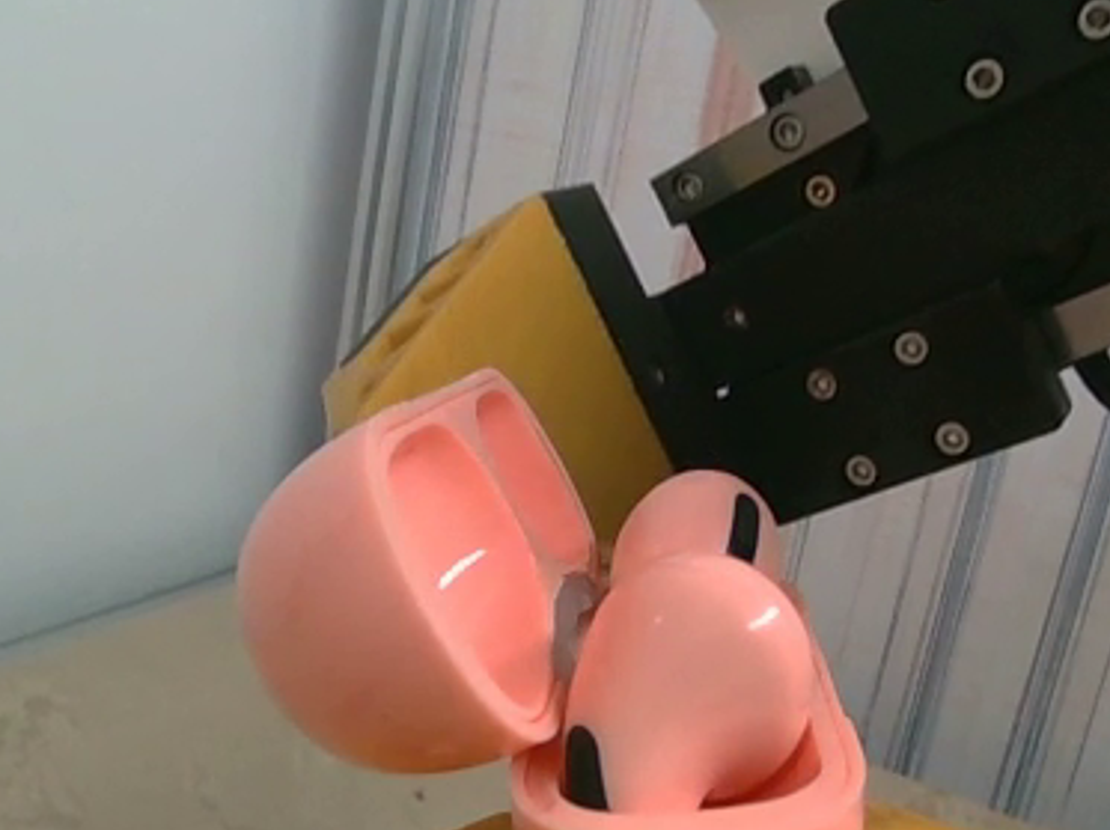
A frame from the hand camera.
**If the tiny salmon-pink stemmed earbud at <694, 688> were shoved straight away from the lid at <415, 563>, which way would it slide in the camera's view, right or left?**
right

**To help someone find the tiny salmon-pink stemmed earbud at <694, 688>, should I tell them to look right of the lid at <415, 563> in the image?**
yes

